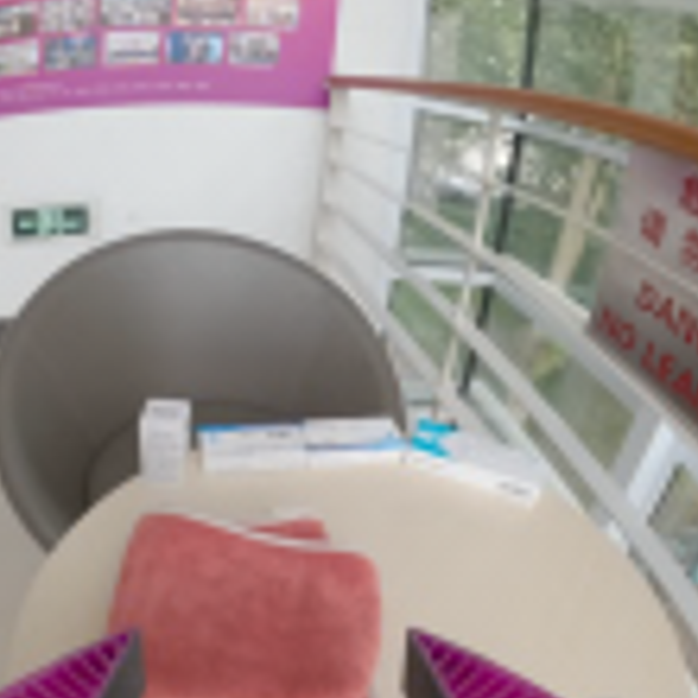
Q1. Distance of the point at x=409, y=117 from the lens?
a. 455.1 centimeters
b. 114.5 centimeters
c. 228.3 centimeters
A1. c.

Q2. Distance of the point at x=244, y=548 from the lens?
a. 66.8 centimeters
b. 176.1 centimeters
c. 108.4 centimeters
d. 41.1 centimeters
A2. d.

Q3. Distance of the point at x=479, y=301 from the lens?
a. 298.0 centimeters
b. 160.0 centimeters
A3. a.

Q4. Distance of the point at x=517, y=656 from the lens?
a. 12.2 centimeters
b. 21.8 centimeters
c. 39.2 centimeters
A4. c.

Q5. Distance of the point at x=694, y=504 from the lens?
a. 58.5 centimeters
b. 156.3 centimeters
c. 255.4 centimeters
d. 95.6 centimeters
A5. b.

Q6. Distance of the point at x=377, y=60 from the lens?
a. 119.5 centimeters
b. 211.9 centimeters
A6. b.

